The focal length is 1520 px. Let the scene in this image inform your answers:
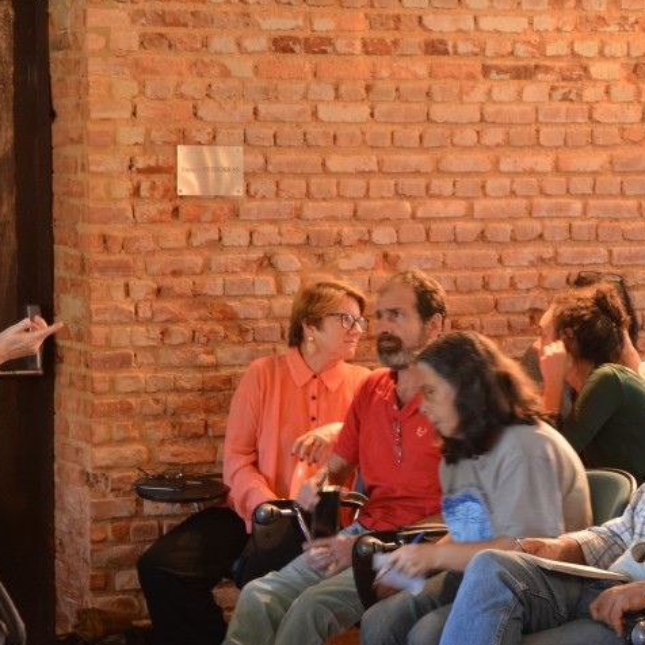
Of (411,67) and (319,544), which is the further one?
(411,67)

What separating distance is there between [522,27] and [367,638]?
2523mm

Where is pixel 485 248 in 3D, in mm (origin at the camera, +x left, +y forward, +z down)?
(-610, 5686, -276)

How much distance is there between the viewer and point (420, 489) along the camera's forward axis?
183 inches

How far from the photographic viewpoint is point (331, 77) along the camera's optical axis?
5.44 meters

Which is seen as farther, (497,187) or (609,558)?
(497,187)

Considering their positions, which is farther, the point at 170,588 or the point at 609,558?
the point at 170,588

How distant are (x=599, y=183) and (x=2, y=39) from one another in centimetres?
227

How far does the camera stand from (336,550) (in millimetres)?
4534

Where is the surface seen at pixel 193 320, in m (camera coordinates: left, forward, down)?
(0.46, 5.39, -0.01)

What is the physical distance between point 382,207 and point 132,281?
954 millimetres

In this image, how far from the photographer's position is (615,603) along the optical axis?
12.0 ft

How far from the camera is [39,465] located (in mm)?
5639

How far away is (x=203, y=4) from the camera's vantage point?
5.29 meters

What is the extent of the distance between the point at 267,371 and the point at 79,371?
2.32 feet

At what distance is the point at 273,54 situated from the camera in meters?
5.37

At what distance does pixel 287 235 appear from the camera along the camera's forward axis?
5.46m

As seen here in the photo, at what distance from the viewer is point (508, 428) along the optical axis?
13.1 ft

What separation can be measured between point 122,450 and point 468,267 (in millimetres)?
1443

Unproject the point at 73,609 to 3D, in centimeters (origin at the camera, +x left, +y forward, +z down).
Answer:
(91, 556, 105)

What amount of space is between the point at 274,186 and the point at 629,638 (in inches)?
98.9
